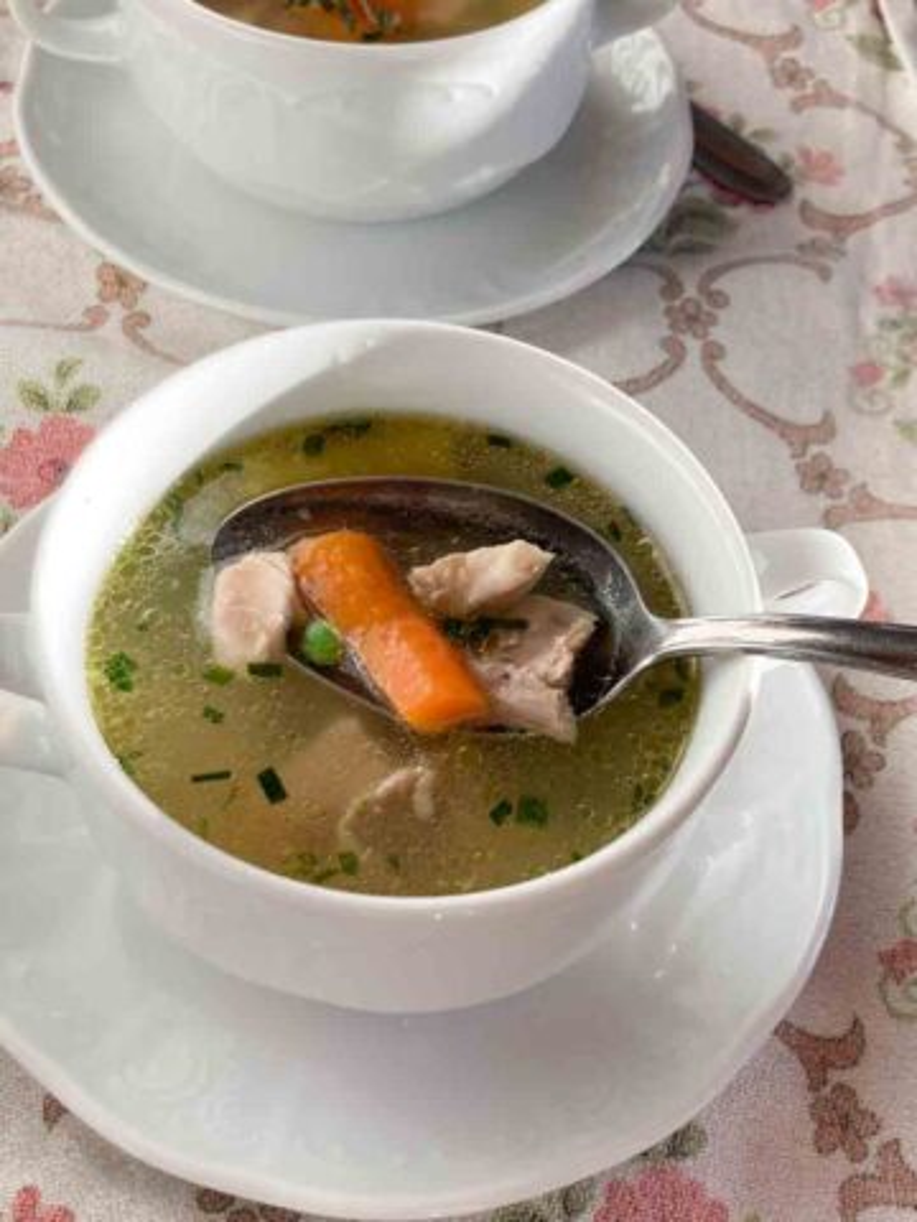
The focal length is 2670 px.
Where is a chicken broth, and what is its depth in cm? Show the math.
Position in the image: (342, 752)
Opposite edges: (92, 619), (668, 772)
Span in the image = √((668 - 92)² + (772 - 619)²) = 596 px
Real span ≈ 9.9 cm
Distance from the camera = focal length · real span / span in the image = 2670 · 9.9 / 596 = 44.4 cm
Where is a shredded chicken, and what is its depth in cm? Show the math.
Position in the image: (480, 579)
Opposite edges: (416, 594), (551, 558)
Span in the image = √((551 - 416)² + (594 - 558)²) = 140 px
Real span ≈ 2.4 cm
Distance from the camera = focal length · real span / span in the image = 2670 · 2.4 / 140 = 45.8 cm
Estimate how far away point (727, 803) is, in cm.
47.2
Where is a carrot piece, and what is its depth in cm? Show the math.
Position in the image: (388, 630)
Opposite edges: (314, 538), (462, 724)
Span in the image = √((462 - 314)² + (724 - 538)²) = 238 px
Real span ≈ 4.0 cm
Distance from the camera = focal length · real span / span in the image = 2670 · 4.0 / 238 = 44.9 cm
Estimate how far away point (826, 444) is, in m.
0.568
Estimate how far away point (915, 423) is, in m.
0.575
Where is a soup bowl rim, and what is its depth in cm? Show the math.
Position in the image: (357, 899)
Opposite edges: (36, 630), (755, 686)
Span in the image = √((755 - 36)² + (686 - 630)²) = 721 px
Real span ≈ 10.9 cm
Distance from the camera = focal length · real span / span in the image = 2670 · 10.9 / 721 = 40.4 cm
